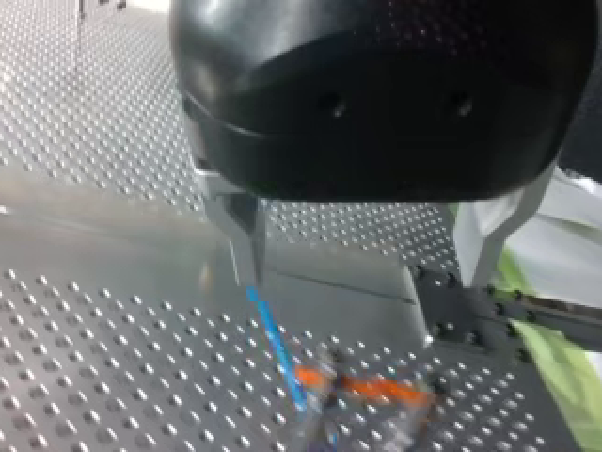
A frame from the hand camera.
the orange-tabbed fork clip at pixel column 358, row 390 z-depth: 36.3 centimetres
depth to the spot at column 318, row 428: 33.5 centimetres
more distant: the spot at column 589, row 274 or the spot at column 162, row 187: The spot at column 589, row 274
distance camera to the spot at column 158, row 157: 57.7 centimetres
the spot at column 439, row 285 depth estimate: 50.8 centimetres
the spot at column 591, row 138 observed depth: 100.6 centimetres
